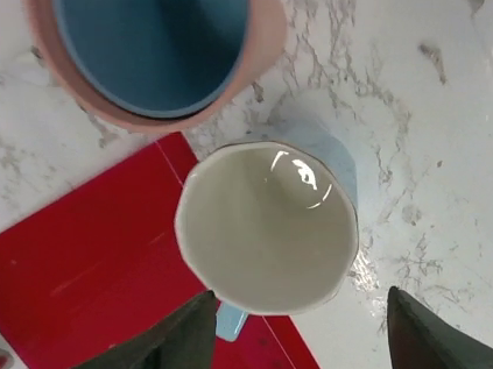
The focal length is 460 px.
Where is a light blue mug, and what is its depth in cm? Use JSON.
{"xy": [267, 229], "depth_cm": 27.9}
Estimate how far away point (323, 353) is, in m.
0.355
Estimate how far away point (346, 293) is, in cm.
33.3
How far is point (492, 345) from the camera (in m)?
0.331
